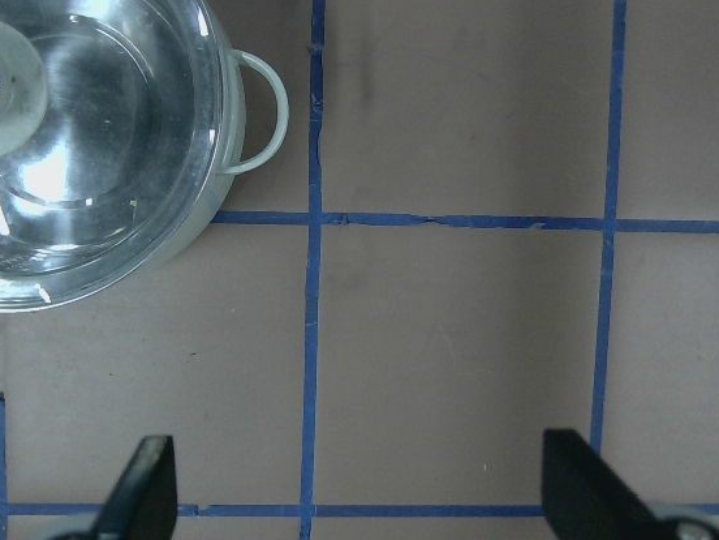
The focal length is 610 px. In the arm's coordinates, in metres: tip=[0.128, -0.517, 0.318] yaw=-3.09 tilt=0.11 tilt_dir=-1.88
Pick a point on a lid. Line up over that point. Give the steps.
Lid: pixel (56, 60)
Spot straight below the gripper: (311, 297)
Offset right in the picture ≈ -0.169 m
Offset up in the picture ≈ 0.172 m
Picture right, in the arm's axes = (cos(yaw), sin(yaw)) = (cos(-3.09), sin(-3.09)) = (-0.999, -0.052)
Picture up, in the arm's axes = (-sin(yaw), cos(yaw)) = (0.052, -0.999)
Move = offset right × picture right + offset up × picture up = -0.169 × (-0.999, -0.052) + 0.172 × (0.052, -0.999) = (0.178, -0.163) m
Goal = tip + move = (0.128, -0.517) + (0.178, -0.163) = (0.306, -0.680) m
Distance to move = √(0.178² + (-0.163)²) = 0.241 m
Lined up before moving (within 0.02 m)? 0.241 ≥ 0.02, so no
